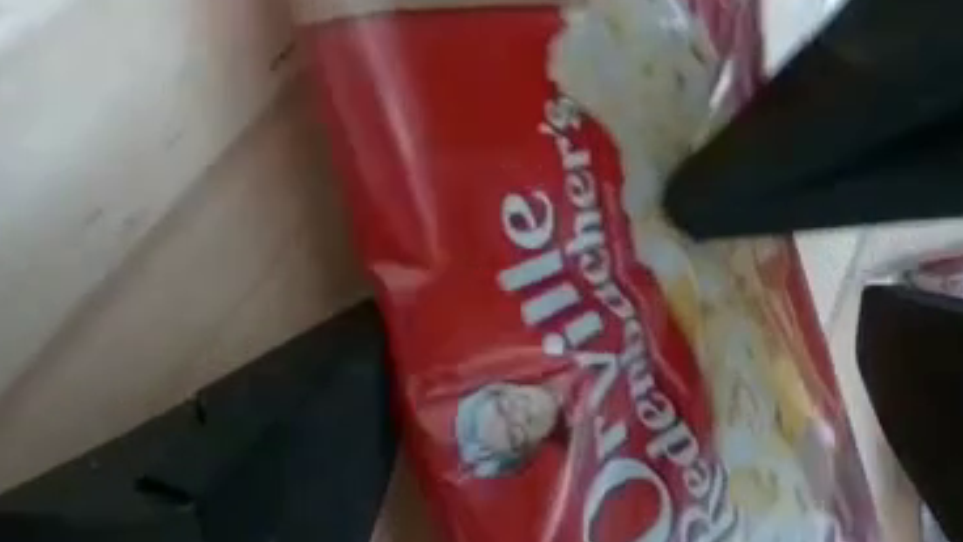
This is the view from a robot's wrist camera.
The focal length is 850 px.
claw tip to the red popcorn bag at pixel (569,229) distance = 1.6 cm
